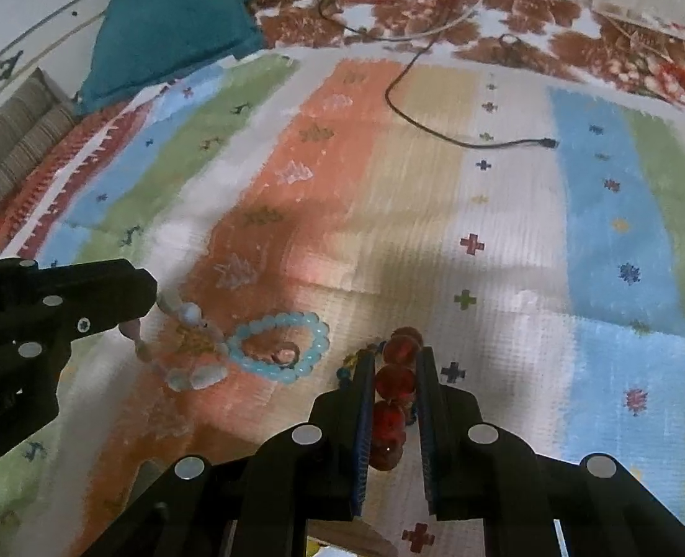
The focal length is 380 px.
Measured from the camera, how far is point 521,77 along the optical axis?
1.510 ft

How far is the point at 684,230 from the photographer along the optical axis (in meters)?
0.273

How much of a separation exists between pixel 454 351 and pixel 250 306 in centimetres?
16.0

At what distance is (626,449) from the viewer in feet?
0.604

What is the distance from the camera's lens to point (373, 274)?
300mm

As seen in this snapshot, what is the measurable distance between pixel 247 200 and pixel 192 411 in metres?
0.208

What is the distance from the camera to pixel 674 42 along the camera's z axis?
1.445 ft

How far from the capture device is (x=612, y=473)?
0.055m

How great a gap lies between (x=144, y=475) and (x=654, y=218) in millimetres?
470

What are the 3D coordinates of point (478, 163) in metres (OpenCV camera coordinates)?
(0.135, -0.118, 0.359)

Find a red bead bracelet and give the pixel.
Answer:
(393, 403)

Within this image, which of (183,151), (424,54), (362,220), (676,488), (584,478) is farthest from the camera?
(424,54)

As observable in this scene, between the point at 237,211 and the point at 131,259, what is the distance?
4.80 inches

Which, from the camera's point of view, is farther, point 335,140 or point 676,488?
point 335,140

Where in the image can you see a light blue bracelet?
(278, 347)

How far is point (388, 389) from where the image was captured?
11.9cm

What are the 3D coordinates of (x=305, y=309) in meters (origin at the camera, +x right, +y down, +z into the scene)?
(-0.029, 0.024, 0.293)

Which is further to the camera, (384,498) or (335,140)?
(335,140)

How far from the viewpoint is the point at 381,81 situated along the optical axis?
0.473m
